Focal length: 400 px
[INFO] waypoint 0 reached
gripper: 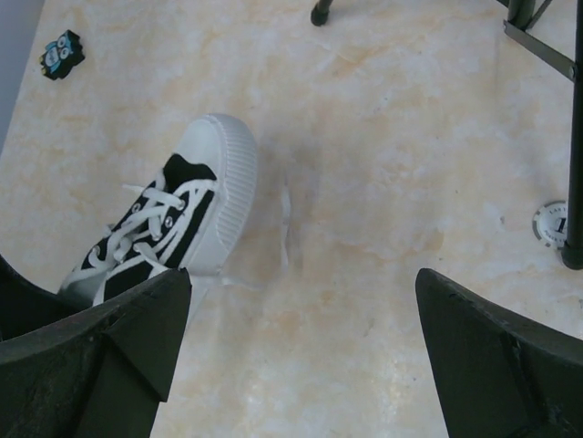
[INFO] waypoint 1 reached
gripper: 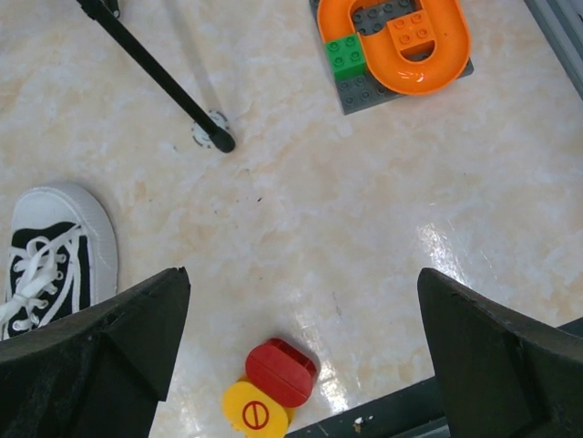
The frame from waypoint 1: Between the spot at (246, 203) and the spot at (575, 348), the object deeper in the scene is the spot at (246, 203).
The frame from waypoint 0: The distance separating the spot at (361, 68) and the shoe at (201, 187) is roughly 22 cm.
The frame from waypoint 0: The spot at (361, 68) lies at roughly 40 cm from the camera.
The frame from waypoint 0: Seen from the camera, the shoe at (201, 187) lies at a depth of 29 cm.
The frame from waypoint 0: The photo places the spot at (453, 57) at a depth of 36 cm.
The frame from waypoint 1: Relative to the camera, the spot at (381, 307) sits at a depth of 36 cm.
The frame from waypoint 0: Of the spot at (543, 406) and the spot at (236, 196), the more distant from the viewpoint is the spot at (236, 196).
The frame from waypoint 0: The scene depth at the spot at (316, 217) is 40 cm.
